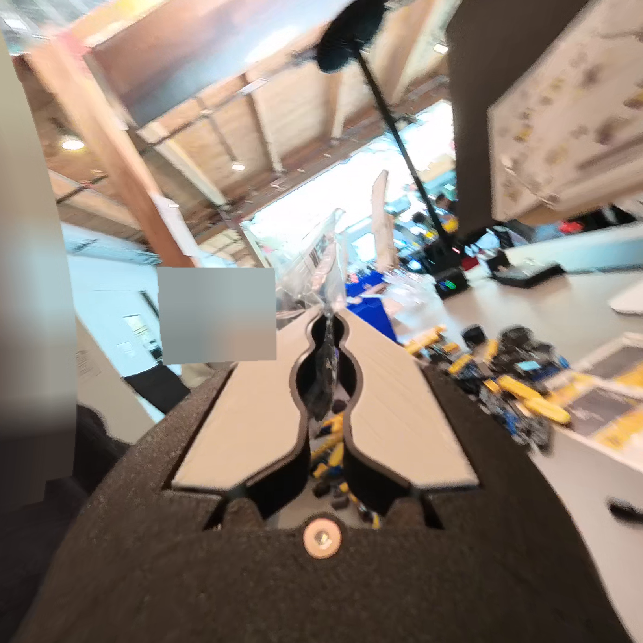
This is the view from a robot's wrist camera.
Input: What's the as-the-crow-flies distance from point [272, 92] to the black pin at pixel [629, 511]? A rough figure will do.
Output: Around 207 in.
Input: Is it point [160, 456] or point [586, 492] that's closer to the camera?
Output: Point [160, 456].
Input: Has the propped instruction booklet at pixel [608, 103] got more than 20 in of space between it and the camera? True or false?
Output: False.
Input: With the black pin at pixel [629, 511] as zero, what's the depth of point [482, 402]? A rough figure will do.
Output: Around 6 in.
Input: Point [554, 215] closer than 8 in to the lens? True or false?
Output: False.
